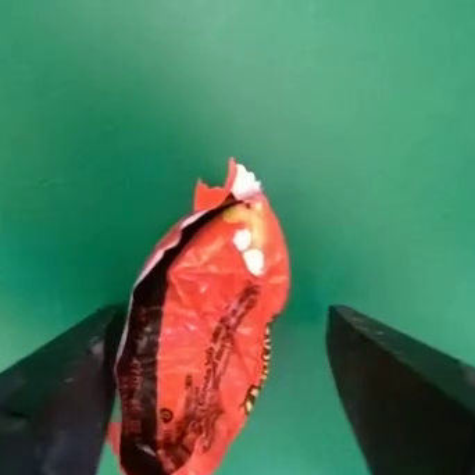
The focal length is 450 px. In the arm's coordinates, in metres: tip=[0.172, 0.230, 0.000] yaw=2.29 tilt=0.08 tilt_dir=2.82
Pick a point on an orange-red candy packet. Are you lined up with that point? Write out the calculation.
Orange-red candy packet: pixel (209, 296)
Spot straight below the gripper: (230, 324)
Gap right in the image ≈ -0.007 m
Gap up in the image ≈ 0.016 m
Image right, in the arm's axes = (cos(yaw), sin(yaw)) = (cos(2.29), sin(2.29)) = (-0.659, 0.752)
Image up, in the arm's axes = (-sin(yaw), cos(yaw)) = (-0.752, -0.659)
Move = gap right × image right + gap up × image up = -0.007 × (-0.659, 0.752) + 0.016 × (-0.752, -0.659) = (-0.007, -0.016) m
Goal = tip + move = (0.172, 0.230) + (-0.007, -0.016) = (0.165, 0.214) m
Length of the move = √((-0.007)² + (-0.016)²) = 0.017 m
Lined up (within 0.02 m)? 0.017 < 0.02, so yes
